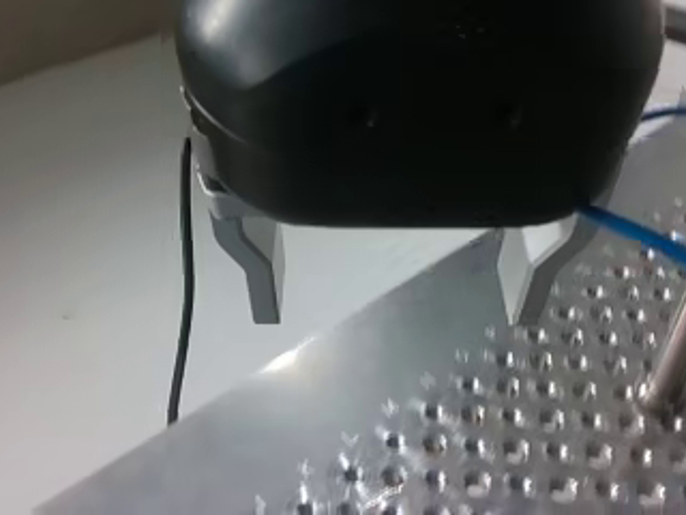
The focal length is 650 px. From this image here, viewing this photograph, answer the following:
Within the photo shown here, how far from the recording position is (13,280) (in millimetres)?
1423

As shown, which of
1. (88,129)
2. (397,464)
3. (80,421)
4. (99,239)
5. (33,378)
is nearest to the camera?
(397,464)

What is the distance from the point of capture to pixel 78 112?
2008 millimetres

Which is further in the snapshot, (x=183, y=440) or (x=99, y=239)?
(x=99, y=239)

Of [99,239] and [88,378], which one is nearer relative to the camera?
[88,378]

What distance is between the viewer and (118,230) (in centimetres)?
154.0

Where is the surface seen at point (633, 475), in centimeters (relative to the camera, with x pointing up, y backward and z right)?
(-7.4, -22.1, 9.9)

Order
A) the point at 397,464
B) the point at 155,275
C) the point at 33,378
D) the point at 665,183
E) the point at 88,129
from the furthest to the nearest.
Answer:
the point at 88,129
the point at 155,275
the point at 33,378
the point at 665,183
the point at 397,464

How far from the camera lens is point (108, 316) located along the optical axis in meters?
1.314

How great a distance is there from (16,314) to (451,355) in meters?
1.287

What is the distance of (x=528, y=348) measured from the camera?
10.49 inches

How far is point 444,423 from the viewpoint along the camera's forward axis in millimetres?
241

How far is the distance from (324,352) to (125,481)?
90mm

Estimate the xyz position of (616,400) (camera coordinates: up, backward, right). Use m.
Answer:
(-0.054, -0.244, 0.103)

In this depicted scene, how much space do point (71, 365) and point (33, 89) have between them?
1.302m

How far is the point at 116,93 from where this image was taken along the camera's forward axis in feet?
6.892

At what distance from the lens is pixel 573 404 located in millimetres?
244

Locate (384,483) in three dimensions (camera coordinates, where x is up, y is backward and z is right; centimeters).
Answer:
(-7.8, -22.3, 1.4)

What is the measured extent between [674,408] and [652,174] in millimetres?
163

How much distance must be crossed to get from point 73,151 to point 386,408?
5.907 feet

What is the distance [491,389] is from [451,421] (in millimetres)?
23

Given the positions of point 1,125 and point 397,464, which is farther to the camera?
point 1,125

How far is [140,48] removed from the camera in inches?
92.90
